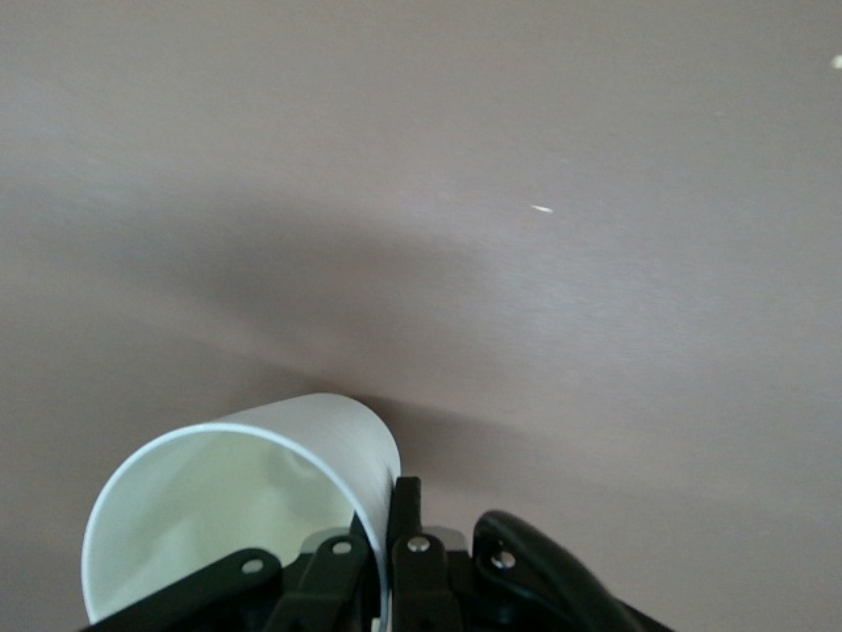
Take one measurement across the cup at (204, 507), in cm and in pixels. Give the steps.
True span ≈ 7.2 cm
Opposite edges: (95, 505), (387, 513)
Span in pixels = √((387 - 95)² + (513 - 505)²) = 292 px
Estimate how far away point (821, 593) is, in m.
0.21
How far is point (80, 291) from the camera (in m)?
0.20
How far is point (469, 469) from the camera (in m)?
0.21
